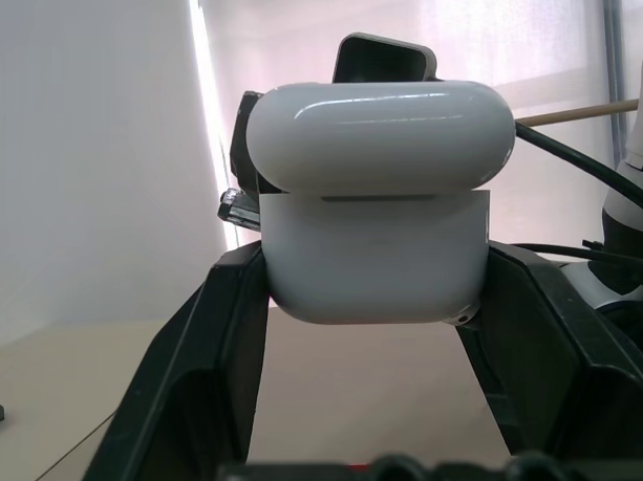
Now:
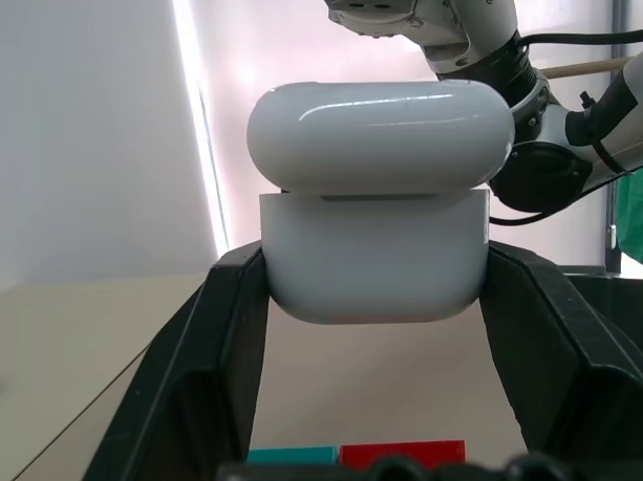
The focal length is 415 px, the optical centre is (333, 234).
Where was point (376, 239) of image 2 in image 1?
moved
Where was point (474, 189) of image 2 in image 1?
on the gripper
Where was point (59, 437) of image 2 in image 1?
[56, 466]
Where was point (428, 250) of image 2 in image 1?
moved
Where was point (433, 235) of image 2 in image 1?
moved
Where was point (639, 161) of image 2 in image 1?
moved
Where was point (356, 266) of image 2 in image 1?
moved
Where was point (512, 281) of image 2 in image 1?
on the gripper
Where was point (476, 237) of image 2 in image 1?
on the gripper
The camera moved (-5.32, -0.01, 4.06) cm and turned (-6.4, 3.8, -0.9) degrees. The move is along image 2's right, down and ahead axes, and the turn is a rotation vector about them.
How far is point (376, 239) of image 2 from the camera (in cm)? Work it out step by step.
Match in image 1: it moved, so can't triangulate
Estimated depth ~ 8.6 cm
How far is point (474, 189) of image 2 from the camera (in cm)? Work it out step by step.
Match in image 1: it moves with the camera, so can't triangulate
Estimated depth ~ 8.5 cm
